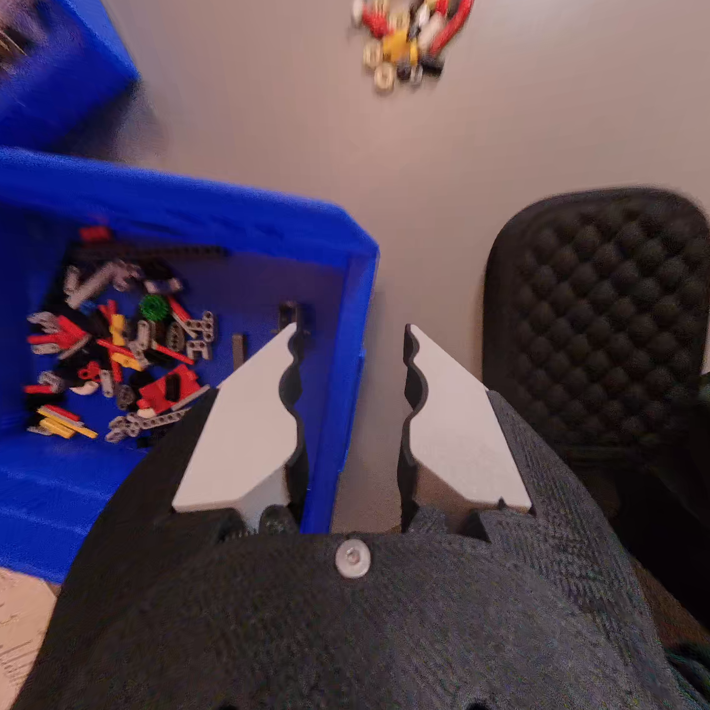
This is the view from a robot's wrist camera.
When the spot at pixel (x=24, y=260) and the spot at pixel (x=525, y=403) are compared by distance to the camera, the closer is the spot at pixel (x=525, y=403).
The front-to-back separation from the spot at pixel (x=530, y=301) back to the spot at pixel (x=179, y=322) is 4.3 cm.
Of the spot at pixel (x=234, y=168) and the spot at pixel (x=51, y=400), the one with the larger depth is the spot at pixel (x=51, y=400).
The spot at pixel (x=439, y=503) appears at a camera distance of 6.6 cm.
